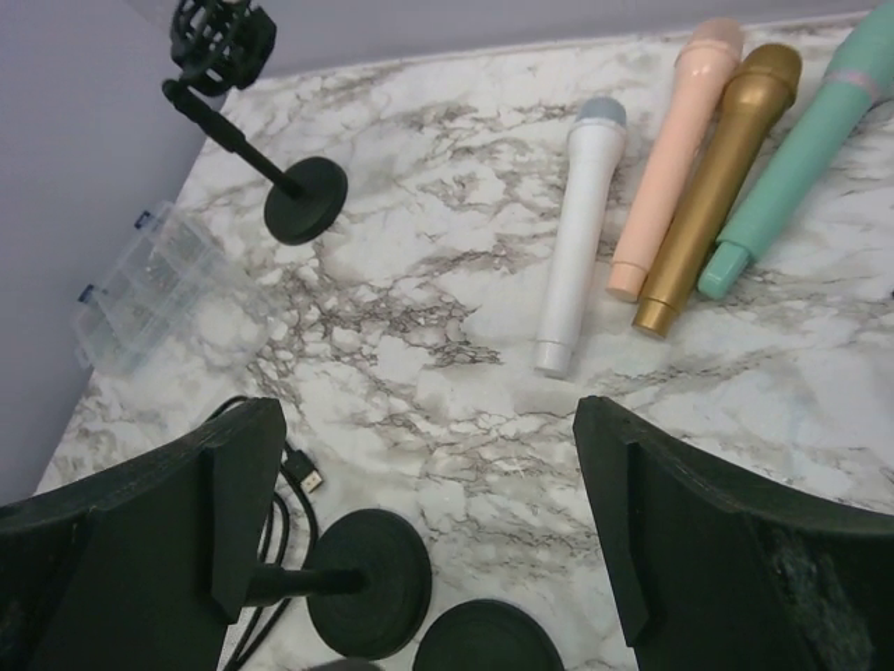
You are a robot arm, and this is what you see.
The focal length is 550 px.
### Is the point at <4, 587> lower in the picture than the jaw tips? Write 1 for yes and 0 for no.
1.

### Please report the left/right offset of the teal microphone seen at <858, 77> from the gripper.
282 millimeters right, more or less.

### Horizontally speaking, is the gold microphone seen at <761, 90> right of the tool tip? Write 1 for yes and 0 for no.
1

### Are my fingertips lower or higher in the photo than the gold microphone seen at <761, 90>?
The fingertips are lower in the photo.

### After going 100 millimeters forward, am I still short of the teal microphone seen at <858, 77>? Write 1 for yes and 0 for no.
1

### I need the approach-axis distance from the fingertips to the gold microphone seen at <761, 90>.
304 millimeters along the approach axis.

